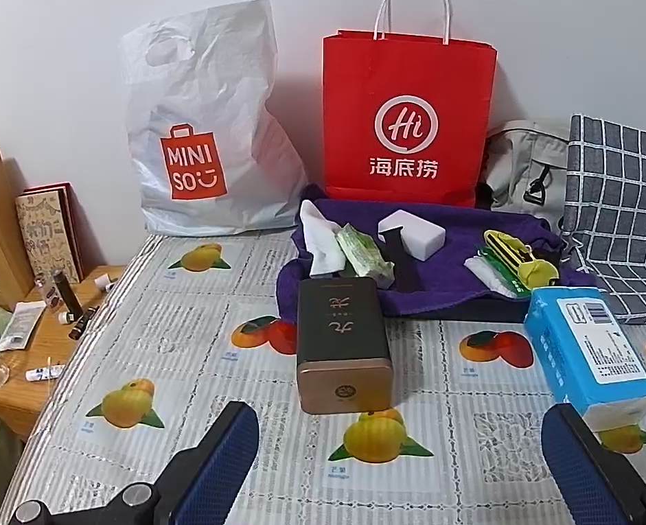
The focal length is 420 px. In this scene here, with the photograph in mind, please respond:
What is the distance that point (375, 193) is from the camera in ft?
2.015

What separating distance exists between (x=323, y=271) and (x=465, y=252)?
0.207 m

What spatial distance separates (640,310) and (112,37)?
91.1 cm

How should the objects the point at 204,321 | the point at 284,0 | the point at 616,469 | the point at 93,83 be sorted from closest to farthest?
the point at 616,469 < the point at 204,321 < the point at 284,0 < the point at 93,83

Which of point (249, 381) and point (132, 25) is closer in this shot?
point (249, 381)

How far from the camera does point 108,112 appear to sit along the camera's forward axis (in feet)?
2.222

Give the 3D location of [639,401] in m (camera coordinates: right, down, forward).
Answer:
(0.284, 0.125, 0.288)

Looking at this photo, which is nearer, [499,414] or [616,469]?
[616,469]

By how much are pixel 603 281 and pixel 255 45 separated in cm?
53.7

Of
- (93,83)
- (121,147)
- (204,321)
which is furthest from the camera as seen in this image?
(121,147)

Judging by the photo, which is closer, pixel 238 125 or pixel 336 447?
pixel 336 447

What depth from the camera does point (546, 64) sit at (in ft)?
1.833

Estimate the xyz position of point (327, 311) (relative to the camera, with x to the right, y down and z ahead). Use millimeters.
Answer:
(4, 45, 387)

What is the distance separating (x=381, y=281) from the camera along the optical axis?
0.477m

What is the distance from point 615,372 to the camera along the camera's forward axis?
30.7 centimetres

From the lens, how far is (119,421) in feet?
1.176

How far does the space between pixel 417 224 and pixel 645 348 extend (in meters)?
0.343

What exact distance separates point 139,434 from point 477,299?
37.5cm

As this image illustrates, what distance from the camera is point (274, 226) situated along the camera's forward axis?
60.6 cm

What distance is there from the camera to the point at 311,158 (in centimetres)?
69.3

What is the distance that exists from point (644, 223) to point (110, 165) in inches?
37.19

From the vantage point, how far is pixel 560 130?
520 millimetres

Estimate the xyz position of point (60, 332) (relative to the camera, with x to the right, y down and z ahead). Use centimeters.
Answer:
(-52.7, 12.2, 70.9)
